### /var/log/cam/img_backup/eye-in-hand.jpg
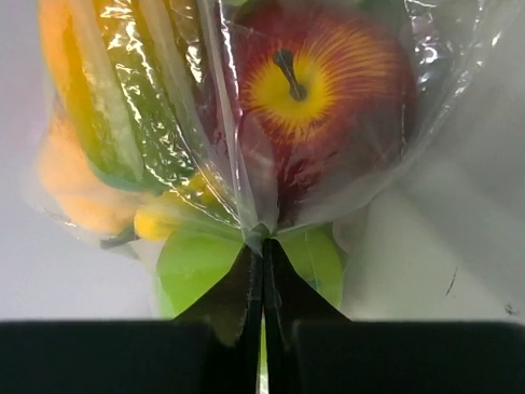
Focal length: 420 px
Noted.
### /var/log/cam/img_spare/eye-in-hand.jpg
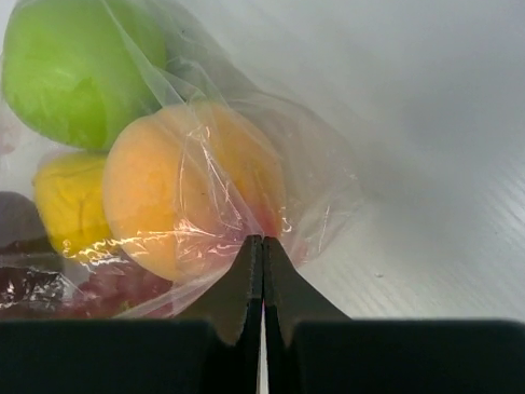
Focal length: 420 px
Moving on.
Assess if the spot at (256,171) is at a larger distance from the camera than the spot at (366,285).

no

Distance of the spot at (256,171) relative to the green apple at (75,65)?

It comes to 97 millimeters.

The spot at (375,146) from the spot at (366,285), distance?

About 66 millimeters, straight-line.

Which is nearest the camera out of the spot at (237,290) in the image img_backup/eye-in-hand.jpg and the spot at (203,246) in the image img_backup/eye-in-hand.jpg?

Closer: the spot at (237,290) in the image img_backup/eye-in-hand.jpg

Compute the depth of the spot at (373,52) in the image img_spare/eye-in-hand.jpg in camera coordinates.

Around 190 millimeters.

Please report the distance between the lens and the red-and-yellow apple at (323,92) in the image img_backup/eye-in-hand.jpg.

I'd estimate 137 millimeters.

